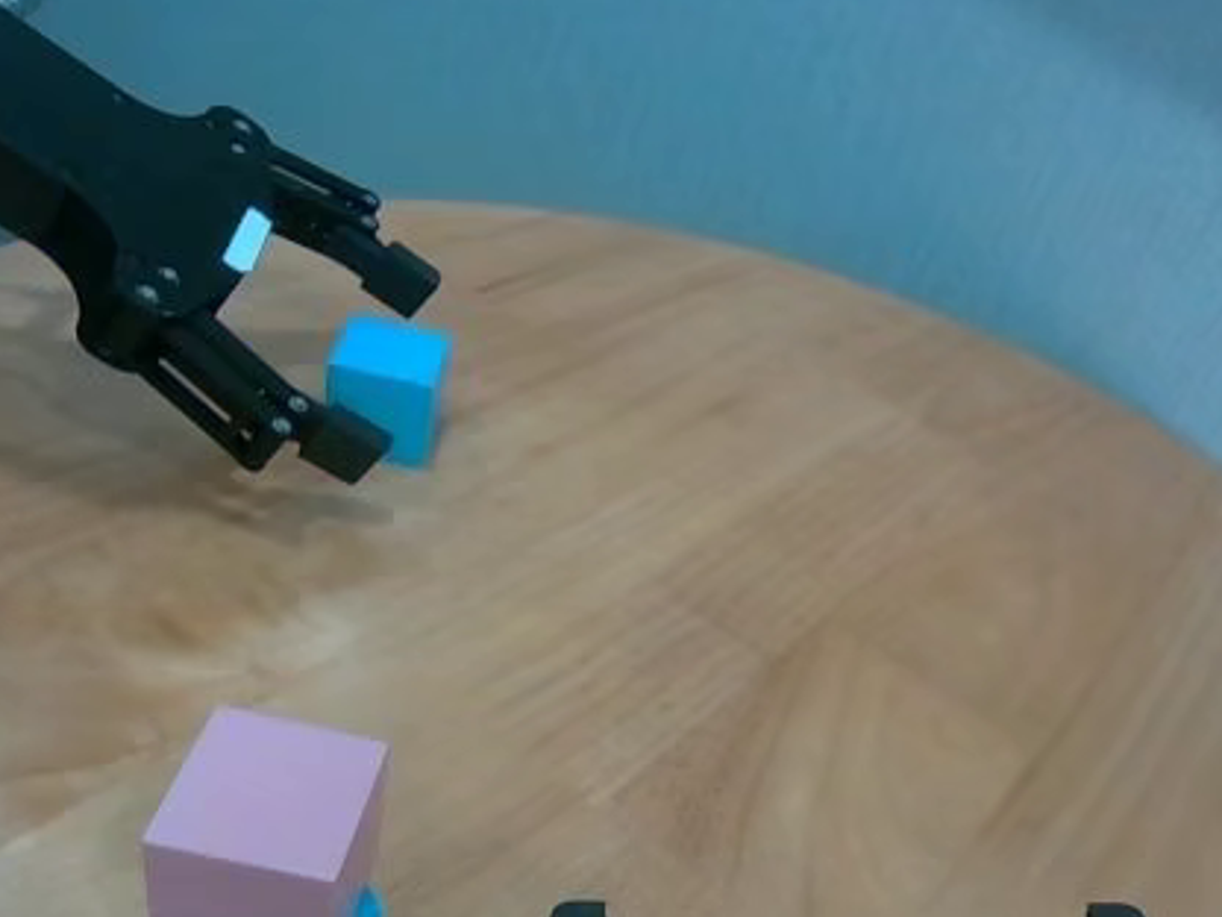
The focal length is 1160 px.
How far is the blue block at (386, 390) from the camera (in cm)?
32.1
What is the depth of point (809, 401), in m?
0.455
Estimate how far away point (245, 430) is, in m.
0.297
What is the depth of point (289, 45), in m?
1.049
